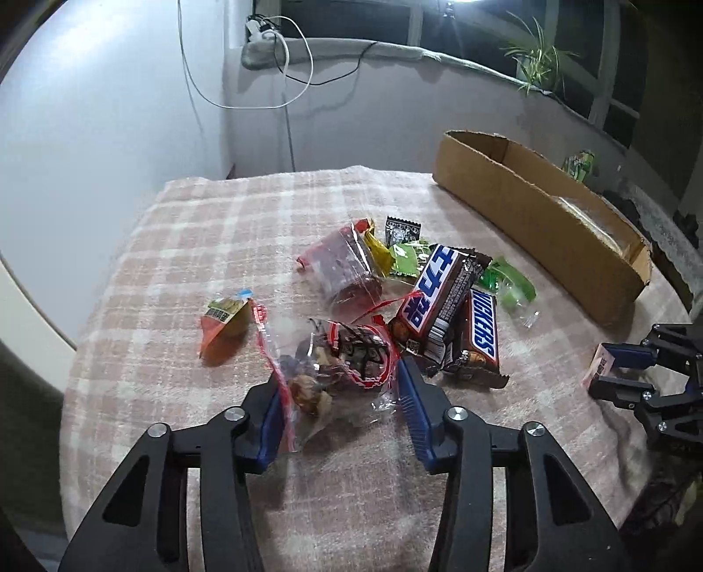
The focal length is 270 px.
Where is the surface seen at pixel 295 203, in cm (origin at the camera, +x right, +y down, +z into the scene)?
(-4.7, -8.2, 23.6)

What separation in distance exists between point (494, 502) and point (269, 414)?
0.114 meters

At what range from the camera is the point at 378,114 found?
0.568 meters

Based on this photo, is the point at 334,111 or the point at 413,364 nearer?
the point at 413,364

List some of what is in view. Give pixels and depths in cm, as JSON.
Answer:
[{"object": "checked table", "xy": [219, 229], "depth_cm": 20.7}]

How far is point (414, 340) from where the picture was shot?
0.141 metres

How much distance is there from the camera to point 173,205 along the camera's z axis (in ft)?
0.744

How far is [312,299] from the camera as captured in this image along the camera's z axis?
0.542 feet

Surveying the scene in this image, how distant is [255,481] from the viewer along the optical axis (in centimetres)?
9.4

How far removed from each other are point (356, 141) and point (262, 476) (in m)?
0.707

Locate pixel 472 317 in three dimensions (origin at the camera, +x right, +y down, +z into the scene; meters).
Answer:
(0.070, 0.014, 0.139)

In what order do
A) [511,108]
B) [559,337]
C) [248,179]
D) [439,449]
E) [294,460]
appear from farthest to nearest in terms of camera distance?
[511,108] > [248,179] > [559,337] > [294,460] > [439,449]

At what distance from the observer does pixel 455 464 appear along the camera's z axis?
2.30 inches

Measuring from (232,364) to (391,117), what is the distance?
0.679 m

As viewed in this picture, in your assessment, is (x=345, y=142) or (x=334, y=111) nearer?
(x=334, y=111)

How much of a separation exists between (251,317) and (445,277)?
0.368 ft

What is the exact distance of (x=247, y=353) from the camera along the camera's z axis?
137 mm

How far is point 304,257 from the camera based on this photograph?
0.178 meters
